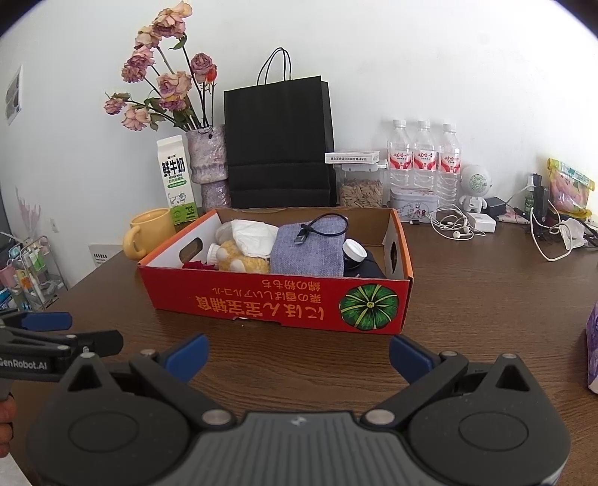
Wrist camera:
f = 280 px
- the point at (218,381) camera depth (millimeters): 242
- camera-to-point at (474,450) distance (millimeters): 39
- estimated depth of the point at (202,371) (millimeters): 254
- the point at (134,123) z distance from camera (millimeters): 514
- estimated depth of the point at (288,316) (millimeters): 296
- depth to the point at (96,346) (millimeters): 146
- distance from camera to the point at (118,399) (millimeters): 54
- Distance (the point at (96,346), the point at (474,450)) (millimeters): 204
